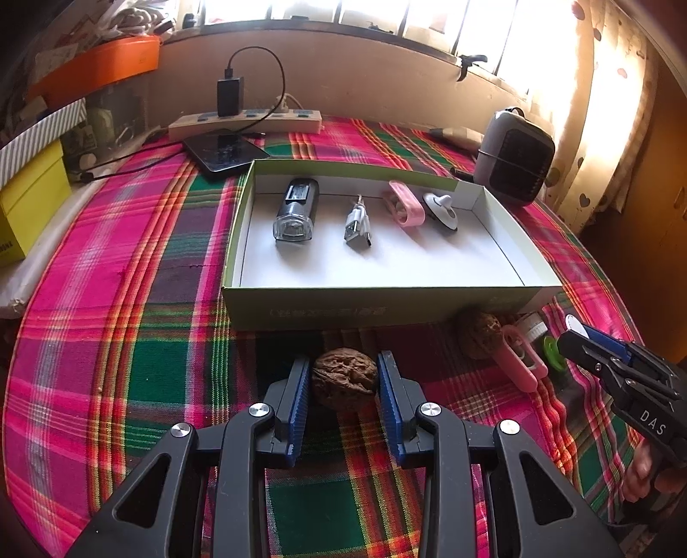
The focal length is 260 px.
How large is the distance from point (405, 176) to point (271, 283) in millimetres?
165

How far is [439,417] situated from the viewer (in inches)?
2.94

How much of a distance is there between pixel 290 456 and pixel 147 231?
0.209m

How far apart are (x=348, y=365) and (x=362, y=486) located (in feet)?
0.194

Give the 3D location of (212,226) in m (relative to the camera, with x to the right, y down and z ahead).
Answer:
(-0.104, -0.052, 0.189)

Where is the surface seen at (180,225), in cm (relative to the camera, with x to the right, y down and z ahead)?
(-13.4, -5.5, 18.5)

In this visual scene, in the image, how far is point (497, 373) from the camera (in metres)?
0.146

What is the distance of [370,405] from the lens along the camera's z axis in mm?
124

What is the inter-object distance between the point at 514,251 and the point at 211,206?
28.6 cm

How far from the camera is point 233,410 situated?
0.110 metres

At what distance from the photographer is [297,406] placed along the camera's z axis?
0.275 feet

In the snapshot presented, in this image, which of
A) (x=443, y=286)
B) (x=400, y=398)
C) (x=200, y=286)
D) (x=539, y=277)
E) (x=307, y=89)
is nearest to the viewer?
(x=400, y=398)

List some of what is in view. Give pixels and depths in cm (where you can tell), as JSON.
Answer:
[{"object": "orange tray", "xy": [99, 69]}, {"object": "USB cable", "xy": [358, 225]}, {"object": "brown walnut", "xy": [344, 379], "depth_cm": 10.7}, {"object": "power strip", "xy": [244, 122], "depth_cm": 32.6}, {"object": "shallow green-and-white box", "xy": [378, 307], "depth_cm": 13.5}, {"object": "white suction hook", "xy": [442, 210], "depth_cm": 22.0}]

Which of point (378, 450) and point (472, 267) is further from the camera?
point (472, 267)

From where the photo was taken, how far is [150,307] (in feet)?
0.441

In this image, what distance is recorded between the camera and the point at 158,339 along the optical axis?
0.406ft

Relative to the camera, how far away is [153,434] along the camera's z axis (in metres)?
0.091

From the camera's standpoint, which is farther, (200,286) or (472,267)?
(472,267)
